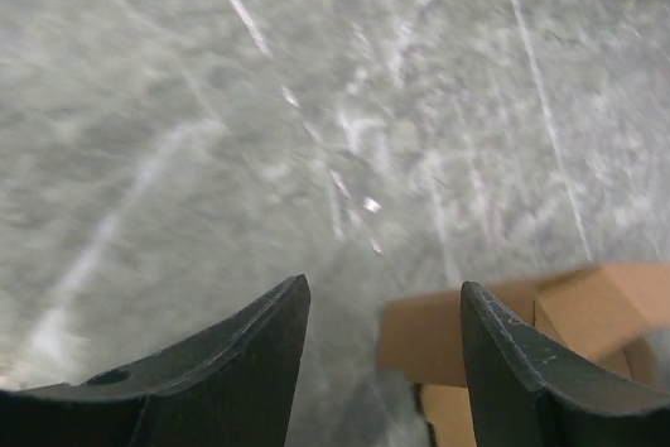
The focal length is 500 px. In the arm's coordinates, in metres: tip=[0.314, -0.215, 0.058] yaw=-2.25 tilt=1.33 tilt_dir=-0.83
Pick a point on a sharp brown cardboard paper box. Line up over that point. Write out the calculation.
Sharp brown cardboard paper box: at (598, 311)
Going straight down, the gripper lands at: (321, 320)
Offset right in the picture ~ 0.054 m
Offset up in the picture ~ -0.005 m
Picture right, in the arm's axes = (cos(yaw), sin(yaw)) = (cos(-2.25), sin(-2.25)) = (-0.628, -0.778)
Picture up, in the arm's axes = (-sin(yaw), cos(yaw)) = (0.778, -0.628)
Move = offset right * picture right + offset up * picture up = 0.054 * (-0.628, -0.778) + (-0.005) * (0.778, -0.628) = (-0.038, -0.039) m
New position = tip + move = (0.314, -0.215) + (-0.038, -0.039) = (0.276, -0.254) m
Distance to move = sqrt((-0.038)**2 + (-0.039)**2) = 0.054 m
Lined up before moving (within 0.02 m)? 0.054 >= 0.02, so no
